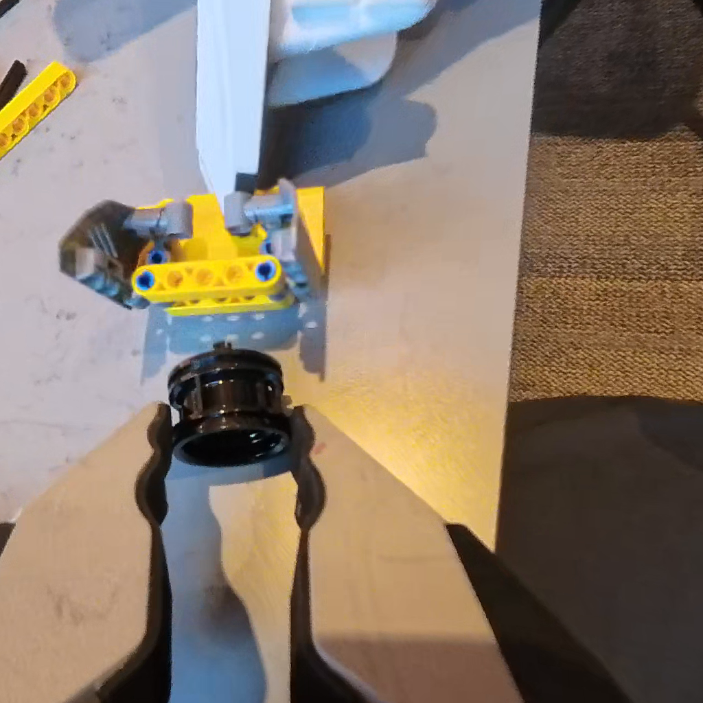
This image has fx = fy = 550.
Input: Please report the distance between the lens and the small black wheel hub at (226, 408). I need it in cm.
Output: 12.5 cm
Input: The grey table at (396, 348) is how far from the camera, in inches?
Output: 6.4 in
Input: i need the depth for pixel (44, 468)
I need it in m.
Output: 0.150 m
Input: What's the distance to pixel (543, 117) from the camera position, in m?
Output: 1.071 m
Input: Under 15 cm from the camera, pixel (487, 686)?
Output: Yes
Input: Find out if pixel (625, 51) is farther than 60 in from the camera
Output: No
